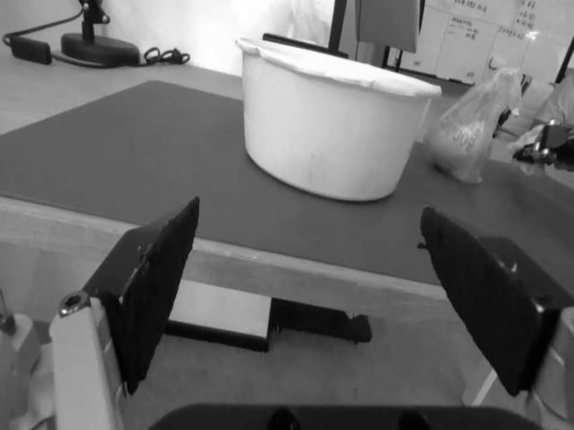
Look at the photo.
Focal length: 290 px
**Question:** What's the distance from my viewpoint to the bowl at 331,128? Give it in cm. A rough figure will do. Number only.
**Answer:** 27

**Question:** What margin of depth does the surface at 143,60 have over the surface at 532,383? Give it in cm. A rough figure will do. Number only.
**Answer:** 64

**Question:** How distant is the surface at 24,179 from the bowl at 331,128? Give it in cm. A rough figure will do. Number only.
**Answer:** 25

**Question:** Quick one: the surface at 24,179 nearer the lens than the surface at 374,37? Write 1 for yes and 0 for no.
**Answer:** 1

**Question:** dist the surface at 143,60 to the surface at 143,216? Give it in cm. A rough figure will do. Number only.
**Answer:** 63

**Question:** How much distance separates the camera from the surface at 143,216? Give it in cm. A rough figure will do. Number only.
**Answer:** 21

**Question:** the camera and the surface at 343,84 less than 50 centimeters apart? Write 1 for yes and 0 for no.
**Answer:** 1

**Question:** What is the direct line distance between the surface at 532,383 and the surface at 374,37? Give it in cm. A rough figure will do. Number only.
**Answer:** 205

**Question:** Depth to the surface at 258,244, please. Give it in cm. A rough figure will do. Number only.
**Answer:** 22

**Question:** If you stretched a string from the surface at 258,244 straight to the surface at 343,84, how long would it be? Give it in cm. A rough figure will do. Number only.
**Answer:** 13

